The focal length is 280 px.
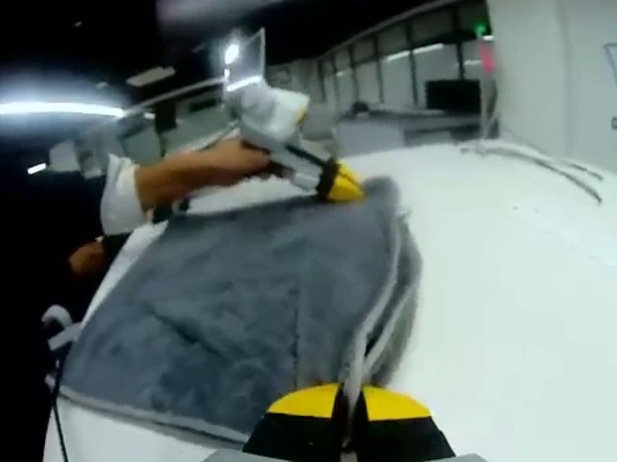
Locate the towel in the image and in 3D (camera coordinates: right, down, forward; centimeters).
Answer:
[233,305], at (-5.9, 5.7, 20.7)

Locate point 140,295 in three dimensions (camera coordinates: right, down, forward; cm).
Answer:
(-18.2, 6.3, 25.6)

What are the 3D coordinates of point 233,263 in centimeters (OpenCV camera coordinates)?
(-7.5, 3.1, 27.0)

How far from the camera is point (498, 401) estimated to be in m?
0.103

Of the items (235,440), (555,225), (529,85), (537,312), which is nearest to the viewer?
(235,440)

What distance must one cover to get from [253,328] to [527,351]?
7.29 inches

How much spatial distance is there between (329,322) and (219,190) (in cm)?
57.0

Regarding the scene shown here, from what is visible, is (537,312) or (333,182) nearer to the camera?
(537,312)

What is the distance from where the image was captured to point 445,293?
19.5cm

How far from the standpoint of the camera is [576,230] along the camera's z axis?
0.231 m

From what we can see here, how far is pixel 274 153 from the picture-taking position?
13.46 inches

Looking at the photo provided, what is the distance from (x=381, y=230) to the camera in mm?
274

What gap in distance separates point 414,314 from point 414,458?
14.0 centimetres

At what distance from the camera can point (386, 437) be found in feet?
0.211

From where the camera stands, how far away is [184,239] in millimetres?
356

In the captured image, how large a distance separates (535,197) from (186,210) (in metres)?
0.665

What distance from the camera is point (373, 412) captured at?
0.261 feet

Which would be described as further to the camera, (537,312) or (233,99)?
(233,99)
